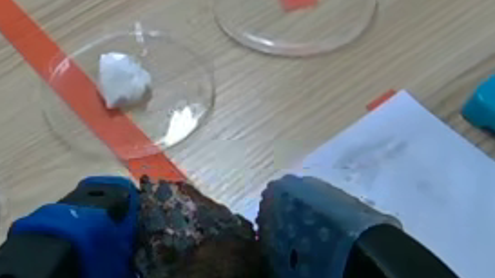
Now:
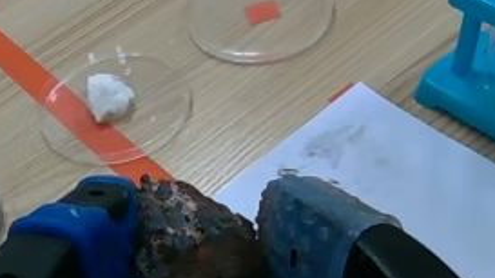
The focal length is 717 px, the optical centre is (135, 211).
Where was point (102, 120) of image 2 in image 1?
[113, 106]
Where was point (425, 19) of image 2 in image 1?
[478, 24]
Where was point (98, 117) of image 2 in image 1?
[110, 102]
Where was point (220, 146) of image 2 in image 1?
[244, 148]
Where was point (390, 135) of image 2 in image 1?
[433, 154]
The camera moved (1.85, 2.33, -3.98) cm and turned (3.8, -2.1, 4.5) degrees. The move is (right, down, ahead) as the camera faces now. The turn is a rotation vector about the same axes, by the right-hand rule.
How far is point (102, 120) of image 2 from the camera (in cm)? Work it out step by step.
Same point in image 1: (113, 106)
Lens distortion: small
With the camera's turn undone = (113, 106) rotated by (-3.8, 2.1, -4.5) degrees = (133, 155)
Disparity in y = 155 − 120 = 35 px
Pixels from centre = 155 − 211 = -56 px
Depth = (focal length × move down − pixels from centre × move ahead) ÷ disparity = (717 × 2.33 − (-56) × (-3.98)) ÷ 35 = (1670.61 − 222.88) ÷ 35 = 1447.73 ÷ 35 = 41.4 cm
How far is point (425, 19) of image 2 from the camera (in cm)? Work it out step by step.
Same point in image 1: (478, 24)
Lens distortion: small
With the camera's turn undone = (478, 24) rotated by (-3.8, 2.1, -4.5) degrees = (491, 44)
Disparity in x = 491 − 425 = 66 px
Pixels from centre = 491 − 135 = 356 px
Depth = (focal length × move right − pixels from centre × move ahead) ÷ disparity = (717 × 1.85 − 356 × (-3.98)) ÷ 66 = (1326.45 − (-1416.88)) ÷ 66 = 2743.33 ÷ 66 = 41.6 cm
